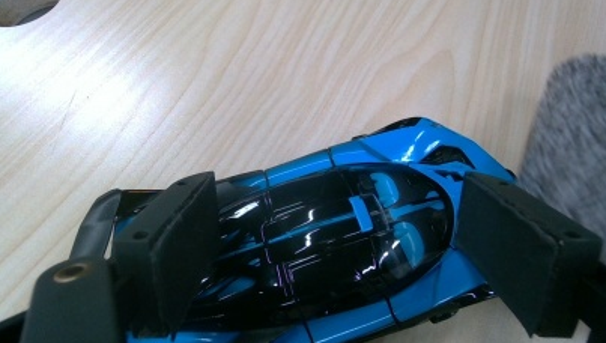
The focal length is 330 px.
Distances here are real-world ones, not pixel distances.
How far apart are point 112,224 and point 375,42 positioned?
0.154 metres

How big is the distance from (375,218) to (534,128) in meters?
0.100

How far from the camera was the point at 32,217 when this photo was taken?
0.146 meters

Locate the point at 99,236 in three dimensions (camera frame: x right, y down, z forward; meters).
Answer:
(-0.056, 0.018, 0.090)

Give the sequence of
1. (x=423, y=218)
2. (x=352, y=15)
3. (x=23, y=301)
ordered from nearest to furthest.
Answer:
1. (x=423, y=218)
2. (x=23, y=301)
3. (x=352, y=15)

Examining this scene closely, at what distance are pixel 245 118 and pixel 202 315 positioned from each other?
10.1 cm

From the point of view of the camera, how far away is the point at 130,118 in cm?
16.9

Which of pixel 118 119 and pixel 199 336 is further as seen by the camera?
pixel 118 119

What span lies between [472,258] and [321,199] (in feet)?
0.148

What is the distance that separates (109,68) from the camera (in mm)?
188

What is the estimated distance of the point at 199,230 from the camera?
0.255 feet

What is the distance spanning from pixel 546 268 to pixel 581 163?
0.322 feet

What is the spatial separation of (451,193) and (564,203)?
0.041 m

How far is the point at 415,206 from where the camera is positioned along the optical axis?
0.106 metres

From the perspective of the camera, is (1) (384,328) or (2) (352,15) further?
(2) (352,15)

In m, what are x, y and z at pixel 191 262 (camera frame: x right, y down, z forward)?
(-0.025, 0.020, 0.074)

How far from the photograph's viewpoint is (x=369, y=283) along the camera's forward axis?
0.305 feet

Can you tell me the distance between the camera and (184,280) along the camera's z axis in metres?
0.070

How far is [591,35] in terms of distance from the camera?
0.168 metres

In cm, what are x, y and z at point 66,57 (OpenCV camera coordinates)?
(-14.2, -6.8, 19.7)

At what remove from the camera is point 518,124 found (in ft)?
0.479

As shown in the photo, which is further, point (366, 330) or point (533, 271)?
point (366, 330)

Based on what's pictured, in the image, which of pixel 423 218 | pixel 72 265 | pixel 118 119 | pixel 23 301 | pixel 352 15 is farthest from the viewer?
pixel 352 15
